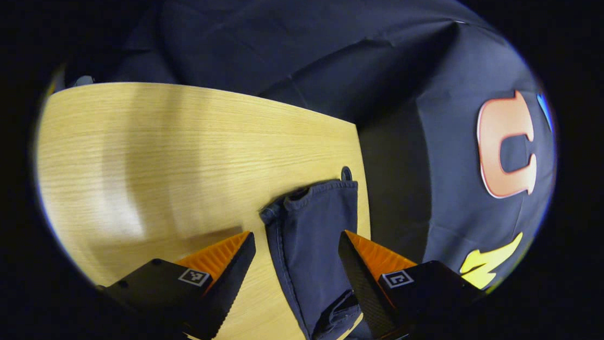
**Compute the norm of the vector from the surface at <390, 163> to the surface at <262, 60>. Reply in plain English.**
I'd say 46.8 cm.

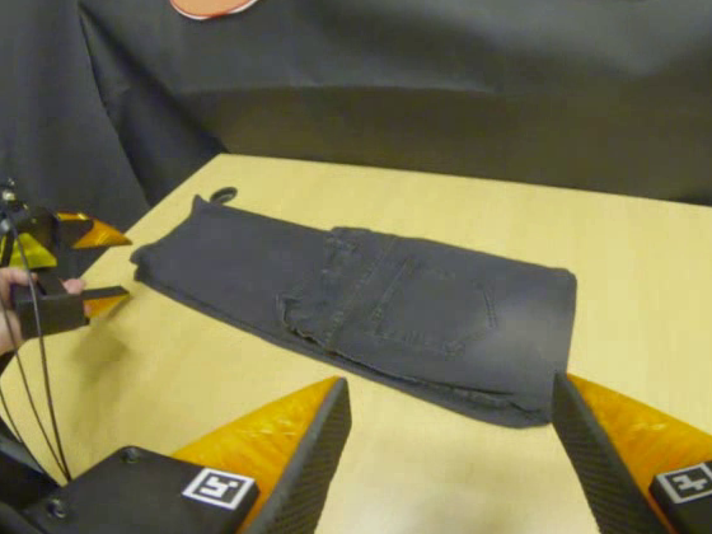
**Compute the norm of the vector from the surface at <347, 218> to the surface at <218, 3>. Reply in plain English.**
I'd say 46.3 cm.

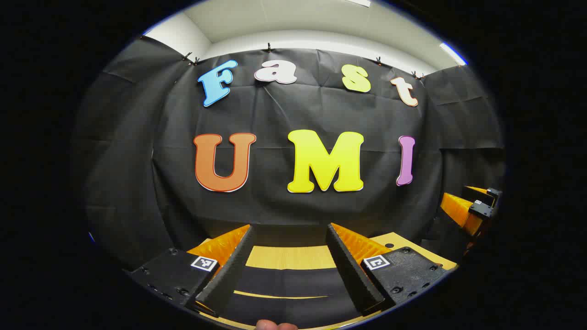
**Compute the norm of the vector from the surface at <241, 155> to the surface at <284, 79>. Reply in plain English.**
I'd say 46.1 cm.

